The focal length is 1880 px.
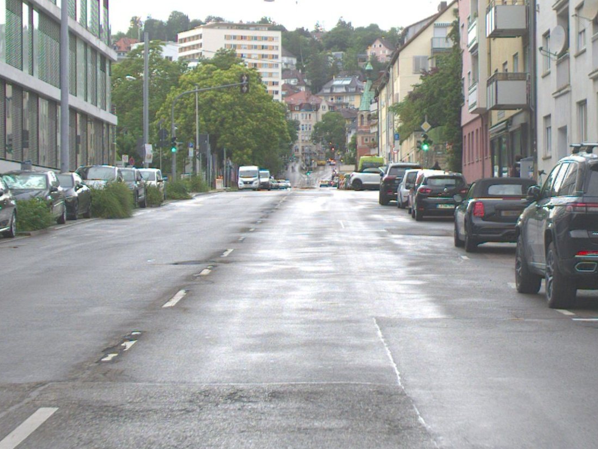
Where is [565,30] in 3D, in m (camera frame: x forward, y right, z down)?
(61.81, 8.81, -6.36)

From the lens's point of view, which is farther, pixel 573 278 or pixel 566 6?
pixel 566 6

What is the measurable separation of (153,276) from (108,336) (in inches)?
380

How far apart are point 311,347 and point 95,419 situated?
5.18 meters

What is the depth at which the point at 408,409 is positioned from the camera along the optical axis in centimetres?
1301

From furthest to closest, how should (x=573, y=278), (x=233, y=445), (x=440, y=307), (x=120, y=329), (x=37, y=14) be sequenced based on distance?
(x=37, y=14)
(x=440, y=307)
(x=573, y=278)
(x=120, y=329)
(x=233, y=445)

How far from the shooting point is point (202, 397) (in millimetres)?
13711

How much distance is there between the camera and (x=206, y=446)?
442 inches

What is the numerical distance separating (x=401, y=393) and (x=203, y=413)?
73.6 inches

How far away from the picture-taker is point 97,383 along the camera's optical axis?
14.4 metres

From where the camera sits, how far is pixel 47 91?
77.7 meters

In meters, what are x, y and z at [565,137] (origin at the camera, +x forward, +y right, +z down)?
(63.32, 9.00, -2.90)

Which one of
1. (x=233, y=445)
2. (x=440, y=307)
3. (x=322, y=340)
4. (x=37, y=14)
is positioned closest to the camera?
(x=233, y=445)

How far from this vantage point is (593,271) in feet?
68.3

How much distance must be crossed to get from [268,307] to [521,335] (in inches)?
161

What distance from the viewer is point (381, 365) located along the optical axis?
1567cm

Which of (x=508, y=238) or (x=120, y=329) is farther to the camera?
(x=508, y=238)

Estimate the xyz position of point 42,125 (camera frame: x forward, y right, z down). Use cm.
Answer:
(7561, -1036, -394)

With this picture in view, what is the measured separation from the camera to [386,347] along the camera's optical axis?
1748cm

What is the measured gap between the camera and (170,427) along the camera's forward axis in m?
12.0

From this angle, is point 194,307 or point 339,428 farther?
point 194,307

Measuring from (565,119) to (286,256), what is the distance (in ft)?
101

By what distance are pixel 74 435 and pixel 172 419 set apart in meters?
0.96
